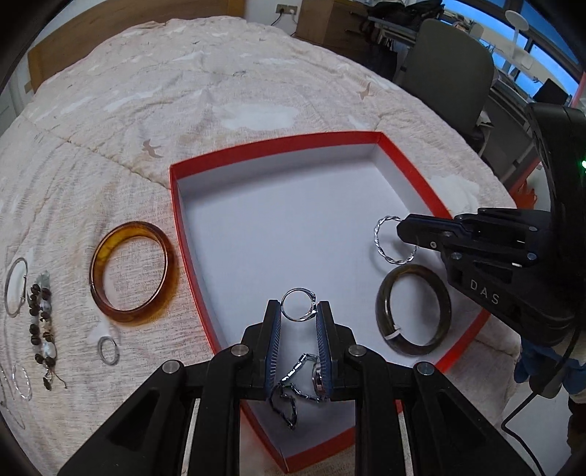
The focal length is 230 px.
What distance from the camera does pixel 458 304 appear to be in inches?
6.41

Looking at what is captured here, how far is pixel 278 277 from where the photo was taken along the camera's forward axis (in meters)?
0.154

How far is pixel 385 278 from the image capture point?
0.163m

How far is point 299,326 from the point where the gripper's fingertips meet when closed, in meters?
0.019

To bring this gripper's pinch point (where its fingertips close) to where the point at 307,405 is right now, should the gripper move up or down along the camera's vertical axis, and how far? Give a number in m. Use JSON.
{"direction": "down", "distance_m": 0.061}

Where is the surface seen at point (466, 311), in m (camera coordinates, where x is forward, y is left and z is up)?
(0.158, -0.155, -0.056)

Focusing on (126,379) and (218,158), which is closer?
(126,379)

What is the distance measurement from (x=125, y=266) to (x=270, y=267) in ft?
0.364

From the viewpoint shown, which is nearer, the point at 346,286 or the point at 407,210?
the point at 346,286

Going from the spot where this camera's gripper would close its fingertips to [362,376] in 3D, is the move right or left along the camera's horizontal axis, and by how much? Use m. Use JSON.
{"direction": "right", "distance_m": 0.021}

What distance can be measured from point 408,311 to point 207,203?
0.180 m

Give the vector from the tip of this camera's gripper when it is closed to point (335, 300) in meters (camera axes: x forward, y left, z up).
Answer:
(0.023, -0.027, -0.001)

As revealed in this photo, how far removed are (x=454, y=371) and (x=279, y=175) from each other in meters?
0.227

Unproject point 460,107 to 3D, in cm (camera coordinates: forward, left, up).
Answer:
(58.9, -65.3, 57.2)

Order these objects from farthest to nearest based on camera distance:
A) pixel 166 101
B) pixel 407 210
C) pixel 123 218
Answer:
pixel 166 101 → pixel 407 210 → pixel 123 218

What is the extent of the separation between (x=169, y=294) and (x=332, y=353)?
0.113 metres

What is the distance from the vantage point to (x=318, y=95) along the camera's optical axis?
11.75 inches

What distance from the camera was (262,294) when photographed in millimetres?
147

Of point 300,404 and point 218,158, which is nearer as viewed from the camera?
point 300,404

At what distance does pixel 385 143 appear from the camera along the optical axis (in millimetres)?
199

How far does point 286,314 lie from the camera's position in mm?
144

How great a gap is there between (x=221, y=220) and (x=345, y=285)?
0.105 meters

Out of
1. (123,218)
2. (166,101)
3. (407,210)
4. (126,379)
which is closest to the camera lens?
(126,379)

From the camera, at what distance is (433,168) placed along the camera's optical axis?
24.8 centimetres

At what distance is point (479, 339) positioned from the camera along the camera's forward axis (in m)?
0.150

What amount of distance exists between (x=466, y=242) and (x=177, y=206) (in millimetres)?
184

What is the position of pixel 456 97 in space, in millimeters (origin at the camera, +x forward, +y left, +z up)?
(574, -636, 607)
